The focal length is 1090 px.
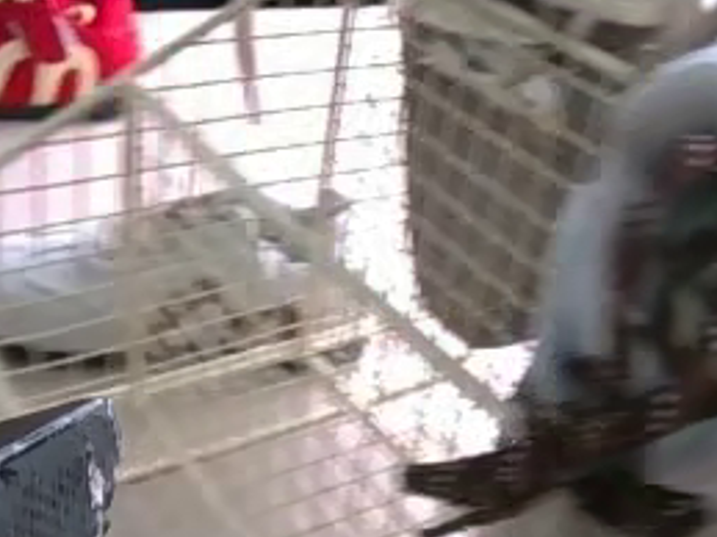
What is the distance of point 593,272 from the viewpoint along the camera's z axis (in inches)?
7.03

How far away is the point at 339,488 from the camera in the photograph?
38.1 centimetres

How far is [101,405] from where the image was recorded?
0.101m

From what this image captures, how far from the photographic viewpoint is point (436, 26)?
29.9 cm

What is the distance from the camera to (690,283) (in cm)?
16.5

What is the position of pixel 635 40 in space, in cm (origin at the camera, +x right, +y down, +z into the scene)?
(6.7, -5.5, 25.8)

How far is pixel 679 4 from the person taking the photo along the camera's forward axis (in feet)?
0.804

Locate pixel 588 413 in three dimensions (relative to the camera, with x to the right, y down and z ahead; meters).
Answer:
(0.036, 0.023, 0.167)

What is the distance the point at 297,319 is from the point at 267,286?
0.024 metres

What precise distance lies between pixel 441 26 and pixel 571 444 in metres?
0.161

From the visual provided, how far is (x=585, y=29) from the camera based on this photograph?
0.258 meters

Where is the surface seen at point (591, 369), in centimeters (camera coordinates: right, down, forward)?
(3.7, 1.6, 17.1)

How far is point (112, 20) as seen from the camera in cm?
60.7

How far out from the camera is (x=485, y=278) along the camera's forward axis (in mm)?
312
